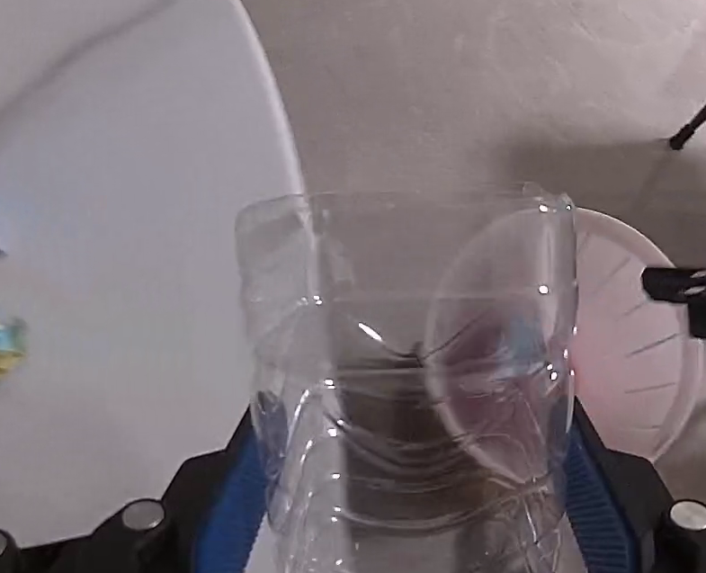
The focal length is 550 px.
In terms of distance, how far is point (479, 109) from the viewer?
1.129m

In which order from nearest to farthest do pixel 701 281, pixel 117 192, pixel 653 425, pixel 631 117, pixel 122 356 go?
pixel 701 281 < pixel 122 356 < pixel 117 192 < pixel 653 425 < pixel 631 117

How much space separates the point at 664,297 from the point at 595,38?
4.055 ft

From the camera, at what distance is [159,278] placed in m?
0.238

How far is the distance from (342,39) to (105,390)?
1167mm

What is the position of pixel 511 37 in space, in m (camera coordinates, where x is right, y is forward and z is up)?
(0.367, 1.197, 0.597)

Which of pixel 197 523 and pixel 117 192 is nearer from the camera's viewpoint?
pixel 197 523

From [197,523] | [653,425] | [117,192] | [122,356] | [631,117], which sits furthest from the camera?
[631,117]

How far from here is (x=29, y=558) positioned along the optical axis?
7.3cm

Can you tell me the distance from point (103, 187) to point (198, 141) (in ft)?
0.175

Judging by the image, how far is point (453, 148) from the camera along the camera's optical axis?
1.099 meters

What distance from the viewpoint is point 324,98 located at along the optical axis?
45.42 inches

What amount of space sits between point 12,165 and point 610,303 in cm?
54.7

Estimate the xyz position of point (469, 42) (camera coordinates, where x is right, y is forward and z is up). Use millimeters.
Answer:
(261, 1195, 571)

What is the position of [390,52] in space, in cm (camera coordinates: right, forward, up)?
(7.7, 118.9, 53.2)

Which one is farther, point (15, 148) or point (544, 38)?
point (544, 38)

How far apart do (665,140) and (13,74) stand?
48.90 inches

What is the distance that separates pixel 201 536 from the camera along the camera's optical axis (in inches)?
3.11

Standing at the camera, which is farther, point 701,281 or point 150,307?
point 150,307

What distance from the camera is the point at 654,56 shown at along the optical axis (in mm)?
1177

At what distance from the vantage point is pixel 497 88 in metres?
1.146

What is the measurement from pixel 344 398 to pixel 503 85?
3.918 ft

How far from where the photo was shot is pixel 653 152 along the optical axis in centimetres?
108.3
